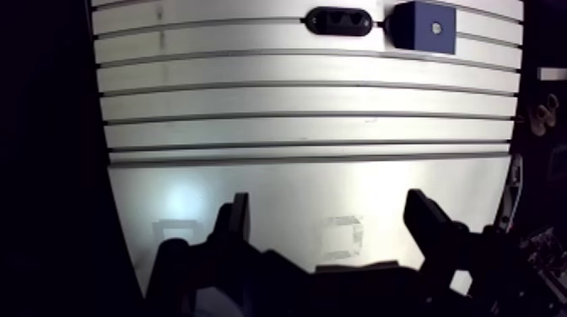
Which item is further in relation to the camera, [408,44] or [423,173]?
[423,173]

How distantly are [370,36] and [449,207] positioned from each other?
14.76 inches

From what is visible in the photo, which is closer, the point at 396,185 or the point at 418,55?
the point at 418,55

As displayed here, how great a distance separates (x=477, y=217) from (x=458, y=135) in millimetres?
206

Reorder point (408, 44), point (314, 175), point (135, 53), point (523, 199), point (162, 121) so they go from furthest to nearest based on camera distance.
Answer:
point (523, 199), point (314, 175), point (162, 121), point (135, 53), point (408, 44)

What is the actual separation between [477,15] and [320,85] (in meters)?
0.330

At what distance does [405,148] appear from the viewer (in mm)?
546

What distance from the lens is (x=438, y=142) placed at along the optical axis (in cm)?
54.5

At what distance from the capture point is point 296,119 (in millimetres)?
519

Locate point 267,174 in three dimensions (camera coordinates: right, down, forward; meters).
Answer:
(-0.007, 0.022, 0.538)

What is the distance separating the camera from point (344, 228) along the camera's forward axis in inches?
23.20

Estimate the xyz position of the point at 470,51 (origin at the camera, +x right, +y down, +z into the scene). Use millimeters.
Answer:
(359, -200, 479)

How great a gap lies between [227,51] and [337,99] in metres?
0.191

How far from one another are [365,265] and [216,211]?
0.324 m

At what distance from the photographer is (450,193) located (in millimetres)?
572

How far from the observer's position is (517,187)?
1.820 feet

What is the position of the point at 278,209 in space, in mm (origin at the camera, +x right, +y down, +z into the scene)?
(12, 84, 564)

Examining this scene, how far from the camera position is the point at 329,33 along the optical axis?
456mm

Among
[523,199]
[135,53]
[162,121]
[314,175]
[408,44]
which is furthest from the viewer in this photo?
[523,199]

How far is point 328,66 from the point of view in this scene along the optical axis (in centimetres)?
48.8

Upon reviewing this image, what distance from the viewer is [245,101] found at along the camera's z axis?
50.5 cm

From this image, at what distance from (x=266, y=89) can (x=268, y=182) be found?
0.154m

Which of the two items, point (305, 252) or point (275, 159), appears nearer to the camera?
point (275, 159)
